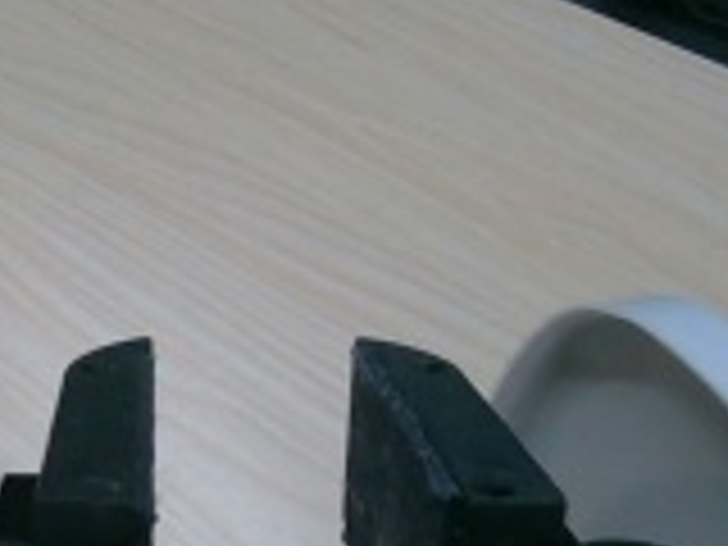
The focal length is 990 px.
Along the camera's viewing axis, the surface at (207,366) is 0.35m out.
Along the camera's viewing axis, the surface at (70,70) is 0.46m out.
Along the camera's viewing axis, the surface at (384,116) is 0.47m out.
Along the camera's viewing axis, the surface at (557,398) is 0.16m out.
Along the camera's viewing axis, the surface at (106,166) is 0.42m out.
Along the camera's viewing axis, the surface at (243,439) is 0.33m out.
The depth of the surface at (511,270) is 0.41m.
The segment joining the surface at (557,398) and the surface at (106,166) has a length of 0.30m.
